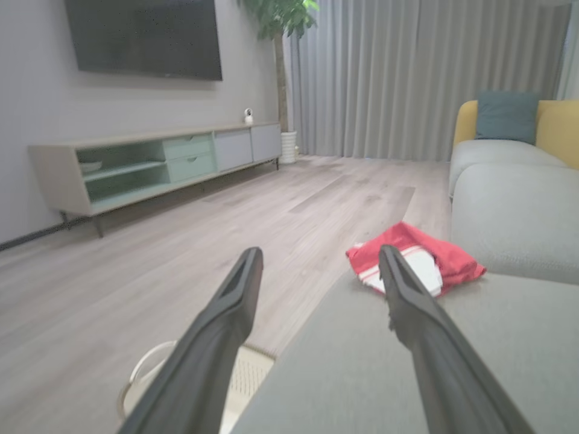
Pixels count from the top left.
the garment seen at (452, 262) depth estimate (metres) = 0.43
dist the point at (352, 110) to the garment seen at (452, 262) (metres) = 3.66
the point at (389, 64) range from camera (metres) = 3.38
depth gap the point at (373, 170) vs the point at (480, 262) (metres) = 2.44
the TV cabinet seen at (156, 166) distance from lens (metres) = 2.08
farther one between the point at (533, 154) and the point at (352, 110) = point at (352, 110)
